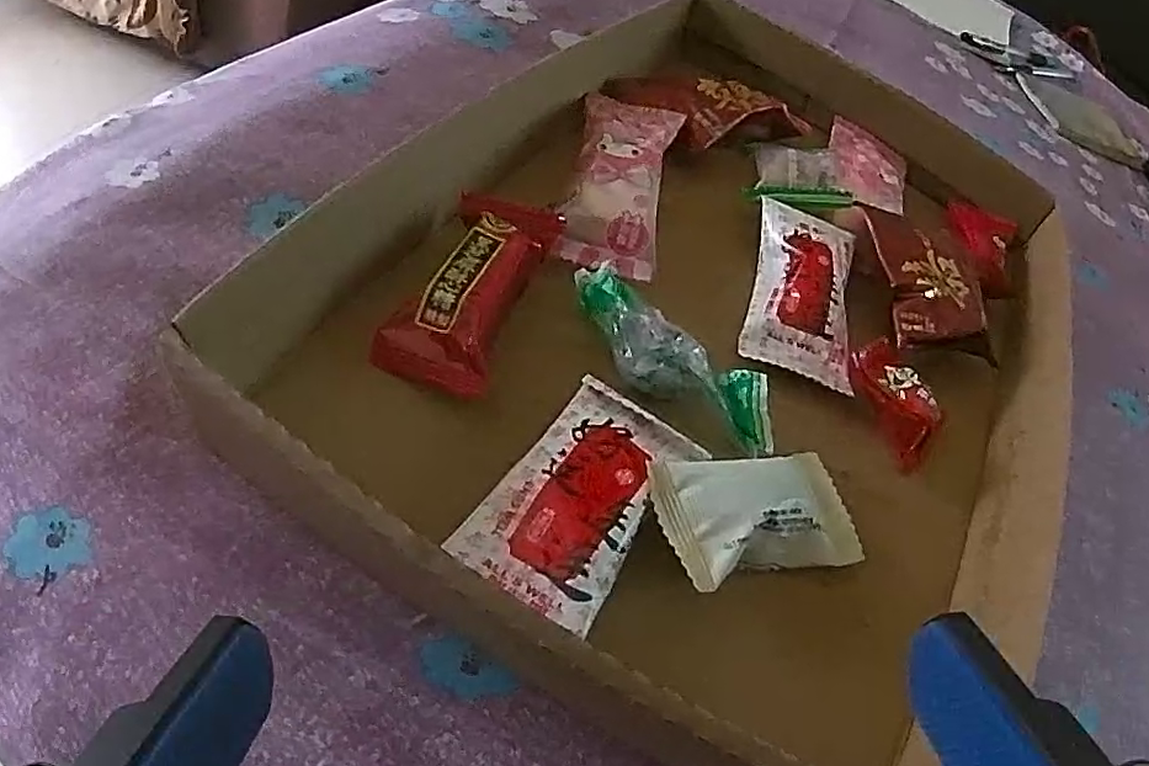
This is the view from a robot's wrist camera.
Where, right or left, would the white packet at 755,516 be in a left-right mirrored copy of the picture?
left
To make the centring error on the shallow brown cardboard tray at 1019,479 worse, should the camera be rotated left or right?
left
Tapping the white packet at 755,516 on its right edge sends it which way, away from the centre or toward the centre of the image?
toward the centre
